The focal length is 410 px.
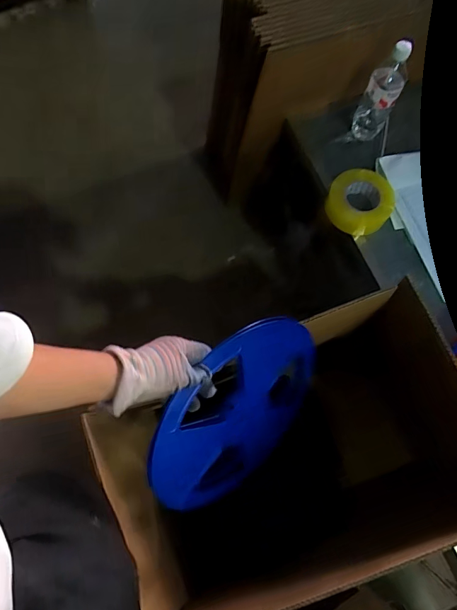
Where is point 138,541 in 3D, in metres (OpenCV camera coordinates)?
(-0.148, 0.388, 0.677)

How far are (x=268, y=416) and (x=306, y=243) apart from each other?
67.0 centimetres

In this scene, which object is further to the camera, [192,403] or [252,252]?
[252,252]

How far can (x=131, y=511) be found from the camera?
698mm

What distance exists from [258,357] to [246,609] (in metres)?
0.371

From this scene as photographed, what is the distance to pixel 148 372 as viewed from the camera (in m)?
0.432

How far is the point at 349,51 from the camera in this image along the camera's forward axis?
837 mm

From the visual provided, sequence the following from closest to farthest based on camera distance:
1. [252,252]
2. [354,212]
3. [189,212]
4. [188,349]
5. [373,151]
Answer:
[188,349], [354,212], [373,151], [252,252], [189,212]

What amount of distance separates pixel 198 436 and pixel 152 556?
0.302 m

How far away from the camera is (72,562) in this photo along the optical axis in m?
0.346

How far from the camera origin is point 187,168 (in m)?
1.438

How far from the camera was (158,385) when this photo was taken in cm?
44.3

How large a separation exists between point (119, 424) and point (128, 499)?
0.130 metres

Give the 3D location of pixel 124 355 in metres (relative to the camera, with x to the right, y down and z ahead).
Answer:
(-0.109, 0.053, 0.432)

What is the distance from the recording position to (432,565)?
3.610 ft

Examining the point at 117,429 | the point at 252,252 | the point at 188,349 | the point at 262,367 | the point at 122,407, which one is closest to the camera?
the point at 122,407

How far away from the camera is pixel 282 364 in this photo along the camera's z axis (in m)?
0.630

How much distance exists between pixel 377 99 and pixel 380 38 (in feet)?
0.362

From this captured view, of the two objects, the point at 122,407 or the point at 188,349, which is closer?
the point at 122,407

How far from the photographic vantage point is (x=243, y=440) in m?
0.641

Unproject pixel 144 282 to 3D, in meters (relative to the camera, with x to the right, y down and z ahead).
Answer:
(-0.270, -0.072, 1.329)

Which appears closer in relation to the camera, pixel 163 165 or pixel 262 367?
pixel 262 367

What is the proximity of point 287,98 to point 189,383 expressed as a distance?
0.783 m
